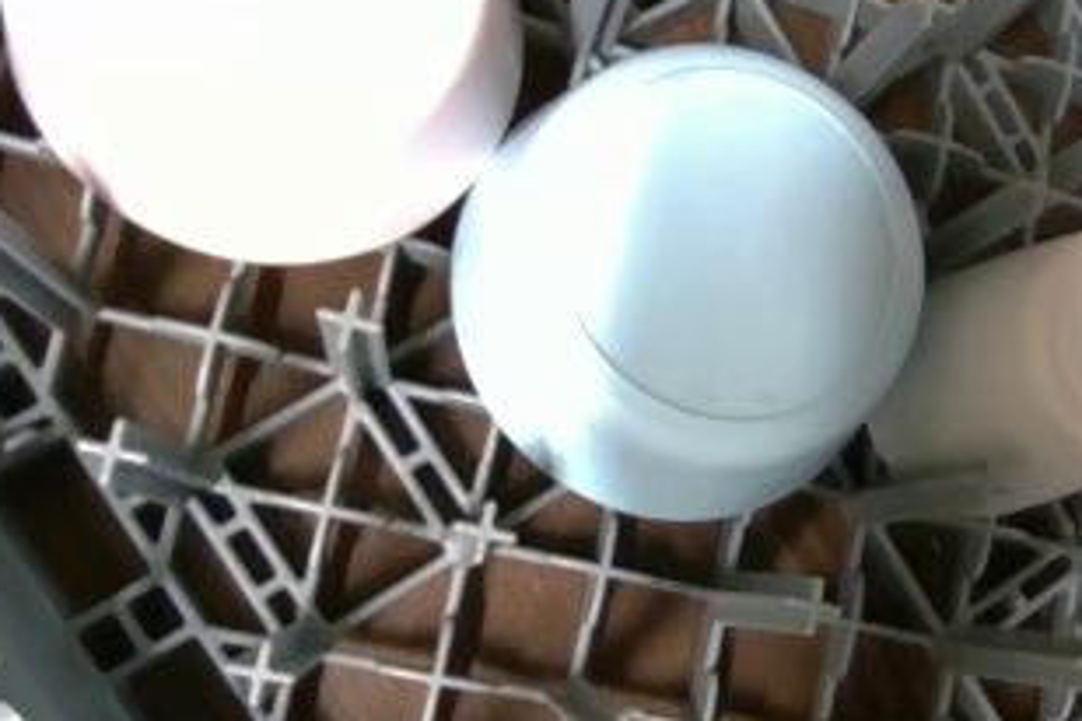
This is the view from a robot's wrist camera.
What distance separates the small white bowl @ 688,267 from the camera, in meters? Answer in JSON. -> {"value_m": 0.253}
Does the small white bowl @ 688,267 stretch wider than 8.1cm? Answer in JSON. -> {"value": true}
